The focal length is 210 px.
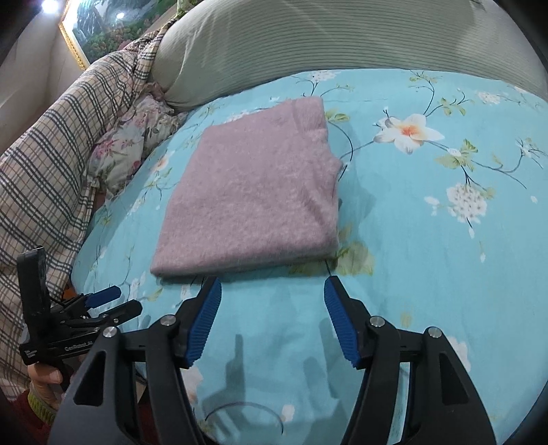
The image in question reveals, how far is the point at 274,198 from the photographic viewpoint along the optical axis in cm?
22.2

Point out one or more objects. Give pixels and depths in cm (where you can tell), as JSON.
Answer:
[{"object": "green striped bolster", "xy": [308, 45]}, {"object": "floral pillow", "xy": [127, 151], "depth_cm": 56.5}, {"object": "plaid quilt", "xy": [48, 164]}]

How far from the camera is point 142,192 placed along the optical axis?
1.426ft

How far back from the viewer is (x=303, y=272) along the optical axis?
19.2 cm

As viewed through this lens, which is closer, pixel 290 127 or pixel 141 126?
pixel 290 127

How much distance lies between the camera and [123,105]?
1.773ft

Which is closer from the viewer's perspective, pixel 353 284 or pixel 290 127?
pixel 353 284

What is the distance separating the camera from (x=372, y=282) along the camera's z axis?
0.156 m

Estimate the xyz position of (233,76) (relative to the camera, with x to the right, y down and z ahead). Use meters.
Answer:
(-0.122, -0.459, 0.525)

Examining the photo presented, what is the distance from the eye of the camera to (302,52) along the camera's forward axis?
41.4 centimetres

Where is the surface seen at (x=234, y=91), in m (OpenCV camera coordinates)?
(-0.123, -0.426, 0.571)

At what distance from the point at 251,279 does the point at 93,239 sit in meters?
0.488

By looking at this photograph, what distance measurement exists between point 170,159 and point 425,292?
59.0 centimetres

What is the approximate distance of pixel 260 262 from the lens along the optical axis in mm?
191

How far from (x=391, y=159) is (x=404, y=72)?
35.4 cm

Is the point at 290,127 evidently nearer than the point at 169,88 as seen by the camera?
Yes

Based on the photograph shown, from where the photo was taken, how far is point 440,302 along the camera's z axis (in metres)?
0.113

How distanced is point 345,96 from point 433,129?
0.209 metres
